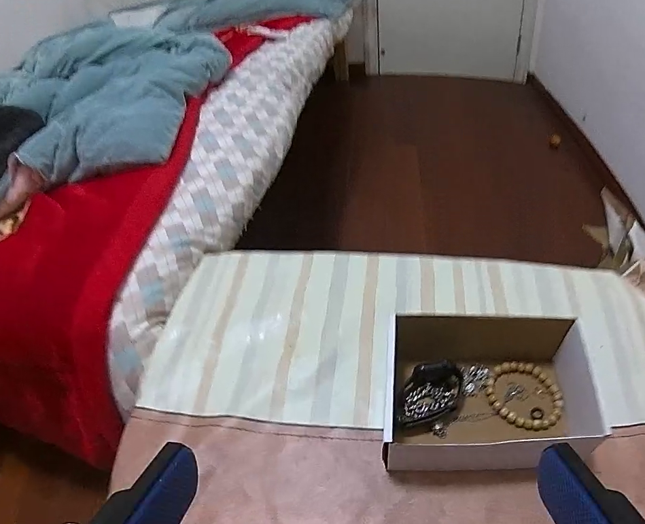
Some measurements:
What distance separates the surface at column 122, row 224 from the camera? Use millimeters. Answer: 514 millimeters
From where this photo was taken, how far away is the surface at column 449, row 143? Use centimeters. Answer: 156.0 centimeters
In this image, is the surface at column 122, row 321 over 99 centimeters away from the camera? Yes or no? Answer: No
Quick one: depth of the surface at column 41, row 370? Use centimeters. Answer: 43.8 centimeters
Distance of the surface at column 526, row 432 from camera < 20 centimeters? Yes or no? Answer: No
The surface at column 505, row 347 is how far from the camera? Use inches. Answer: 14.1 inches
